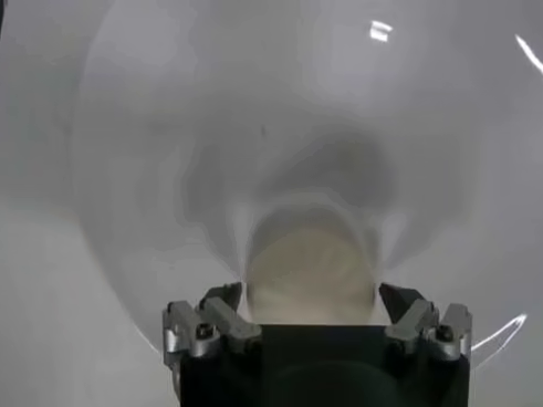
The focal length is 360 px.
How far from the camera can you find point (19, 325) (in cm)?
24.8

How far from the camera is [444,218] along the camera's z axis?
0.244m

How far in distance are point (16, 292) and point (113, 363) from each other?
78mm

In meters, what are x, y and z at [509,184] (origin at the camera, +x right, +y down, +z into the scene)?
(0.166, -0.014, 0.241)

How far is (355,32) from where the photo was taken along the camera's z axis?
231 millimetres

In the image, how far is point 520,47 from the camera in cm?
22.2

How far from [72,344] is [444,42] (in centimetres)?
31.7

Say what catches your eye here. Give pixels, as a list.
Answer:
- pale bun (312, 277)

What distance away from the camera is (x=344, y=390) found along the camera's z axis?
117 millimetres

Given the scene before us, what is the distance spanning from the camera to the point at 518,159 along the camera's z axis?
0.780 feet

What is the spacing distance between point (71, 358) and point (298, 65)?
0.246 meters

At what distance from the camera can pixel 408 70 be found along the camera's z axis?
0.234 meters

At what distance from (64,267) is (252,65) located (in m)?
0.179

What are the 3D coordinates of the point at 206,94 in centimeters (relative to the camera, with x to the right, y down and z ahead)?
(-4.1, -6.9, 23.3)

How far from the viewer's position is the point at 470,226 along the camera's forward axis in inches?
9.64
